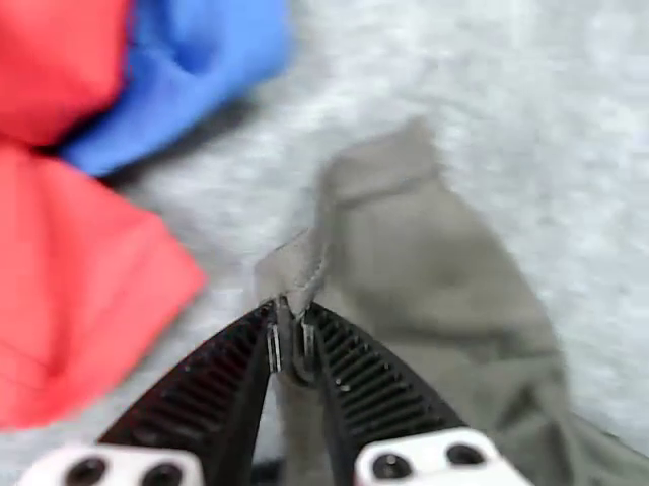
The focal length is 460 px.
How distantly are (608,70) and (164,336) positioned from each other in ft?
0.57

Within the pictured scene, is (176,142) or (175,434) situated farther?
(176,142)

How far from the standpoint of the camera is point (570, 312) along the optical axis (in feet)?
0.59

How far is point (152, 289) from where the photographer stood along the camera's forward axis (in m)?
0.14

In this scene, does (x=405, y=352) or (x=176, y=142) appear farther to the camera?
(x=405, y=352)

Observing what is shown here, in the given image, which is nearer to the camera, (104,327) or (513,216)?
(104,327)

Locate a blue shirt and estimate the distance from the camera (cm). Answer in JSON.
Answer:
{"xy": [172, 71], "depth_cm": 12.2}

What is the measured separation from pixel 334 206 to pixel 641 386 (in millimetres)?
161

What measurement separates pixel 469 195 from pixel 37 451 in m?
0.17

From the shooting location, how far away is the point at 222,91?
0.390 feet

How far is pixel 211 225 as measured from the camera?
144 mm

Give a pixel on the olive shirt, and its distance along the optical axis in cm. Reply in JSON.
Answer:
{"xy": [405, 254], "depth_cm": 15.3}

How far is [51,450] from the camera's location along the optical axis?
0.15 m

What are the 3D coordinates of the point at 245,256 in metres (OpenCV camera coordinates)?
(-0.022, 0.006, 0.149)

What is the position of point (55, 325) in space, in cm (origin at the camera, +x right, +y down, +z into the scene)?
(-7.3, 2.5, 13.2)

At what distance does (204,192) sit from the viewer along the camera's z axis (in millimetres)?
142

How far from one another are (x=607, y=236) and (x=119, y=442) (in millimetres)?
176

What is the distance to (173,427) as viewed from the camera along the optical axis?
0.08m

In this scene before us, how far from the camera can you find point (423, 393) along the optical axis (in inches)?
3.55
